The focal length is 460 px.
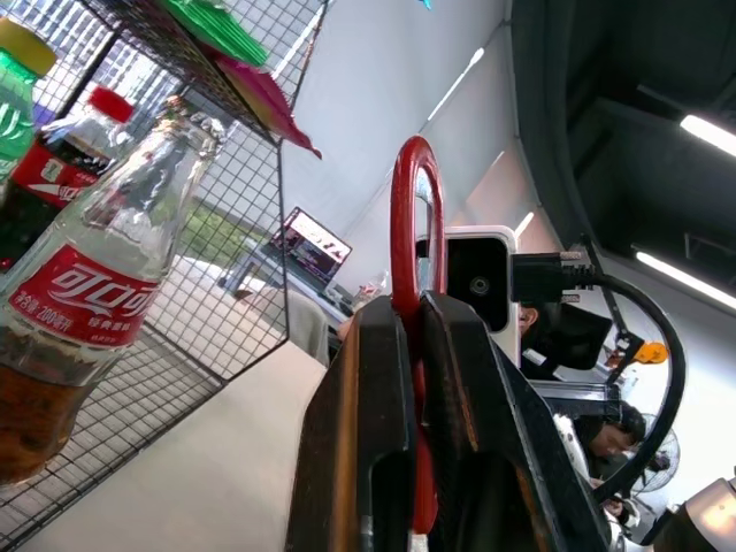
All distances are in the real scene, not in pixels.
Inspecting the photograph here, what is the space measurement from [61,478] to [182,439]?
0.089 meters

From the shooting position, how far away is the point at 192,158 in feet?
0.624

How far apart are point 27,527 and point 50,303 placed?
0.300 feet

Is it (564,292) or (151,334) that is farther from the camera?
(151,334)

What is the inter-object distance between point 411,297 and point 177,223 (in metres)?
0.142

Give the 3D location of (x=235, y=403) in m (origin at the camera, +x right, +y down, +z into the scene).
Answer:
(-0.112, 0.108, 0.381)

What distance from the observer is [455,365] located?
2.68 inches

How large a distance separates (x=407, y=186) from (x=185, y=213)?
14.0cm

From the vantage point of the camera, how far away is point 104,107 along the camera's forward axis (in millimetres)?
318

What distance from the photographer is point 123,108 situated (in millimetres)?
326

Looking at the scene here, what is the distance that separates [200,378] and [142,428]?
0.363 ft

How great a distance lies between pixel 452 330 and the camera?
2.92 inches

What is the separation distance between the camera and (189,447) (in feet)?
0.954

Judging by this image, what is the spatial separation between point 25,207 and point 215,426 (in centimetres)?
20.4

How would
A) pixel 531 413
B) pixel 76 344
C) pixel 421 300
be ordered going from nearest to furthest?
pixel 531 413, pixel 421 300, pixel 76 344

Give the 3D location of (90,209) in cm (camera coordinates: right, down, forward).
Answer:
(-10.7, -2.5, 17.3)

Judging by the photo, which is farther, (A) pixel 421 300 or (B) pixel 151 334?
(B) pixel 151 334

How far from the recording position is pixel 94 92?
1.031 feet

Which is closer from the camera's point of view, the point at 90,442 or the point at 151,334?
the point at 90,442

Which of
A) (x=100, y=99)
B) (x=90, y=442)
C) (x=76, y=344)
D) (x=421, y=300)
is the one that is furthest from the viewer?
(x=100, y=99)

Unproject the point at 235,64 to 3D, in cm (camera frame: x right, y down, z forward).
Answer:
(-7.0, -11.2, 23.9)

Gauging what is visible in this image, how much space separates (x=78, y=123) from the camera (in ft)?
1.026

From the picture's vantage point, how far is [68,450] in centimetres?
22.4
